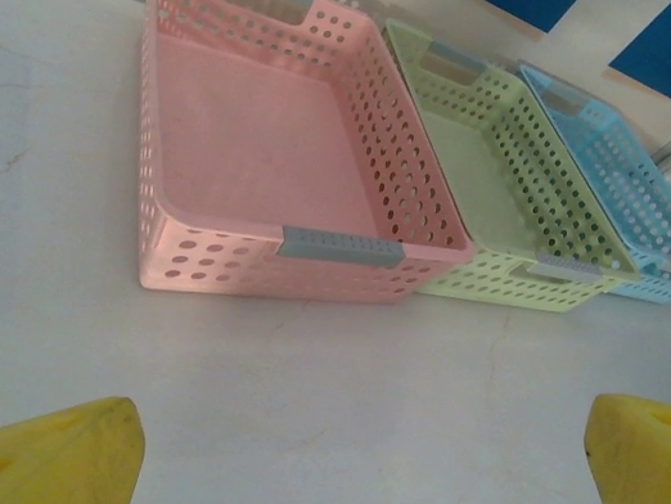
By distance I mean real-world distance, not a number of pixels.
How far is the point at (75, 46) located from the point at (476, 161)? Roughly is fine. 42cm
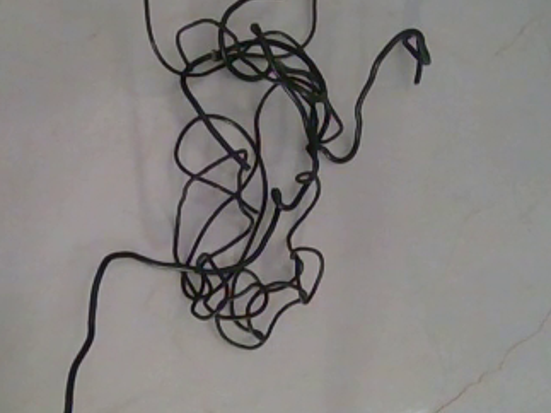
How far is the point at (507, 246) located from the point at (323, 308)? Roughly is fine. 11cm
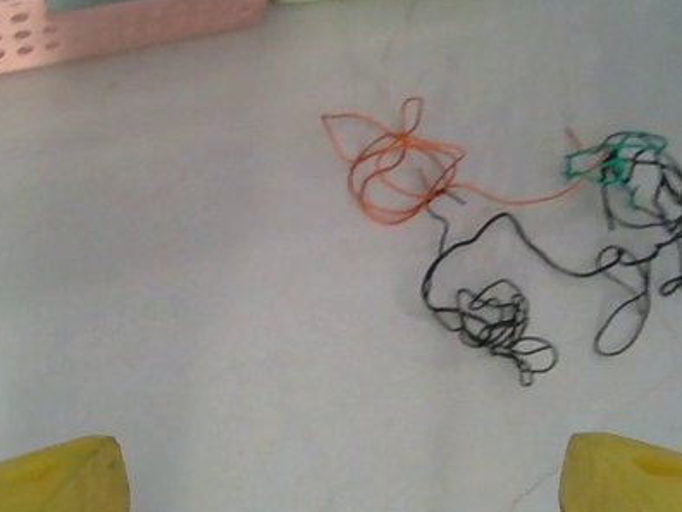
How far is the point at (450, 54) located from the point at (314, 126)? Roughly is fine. 13cm
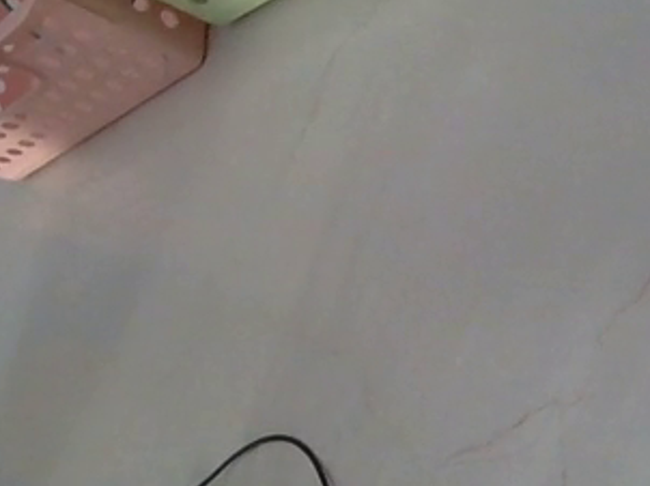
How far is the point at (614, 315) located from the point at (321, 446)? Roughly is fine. 11cm
